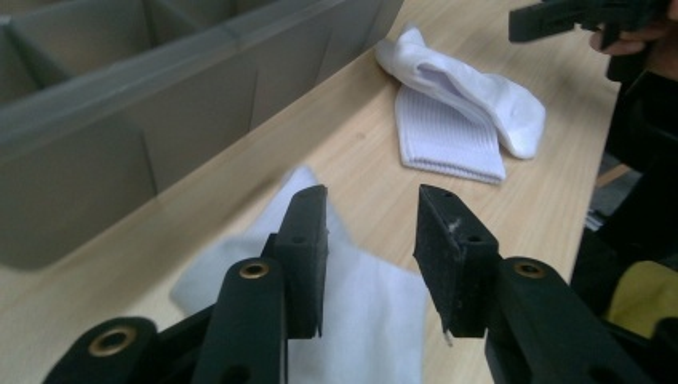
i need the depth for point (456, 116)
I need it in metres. 0.246 metres
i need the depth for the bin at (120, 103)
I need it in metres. 0.095 metres
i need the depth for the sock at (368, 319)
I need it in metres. 0.158 metres
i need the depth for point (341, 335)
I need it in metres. 0.150 metres
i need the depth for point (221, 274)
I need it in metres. 0.153 metres
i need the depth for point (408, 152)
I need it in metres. 0.217 metres
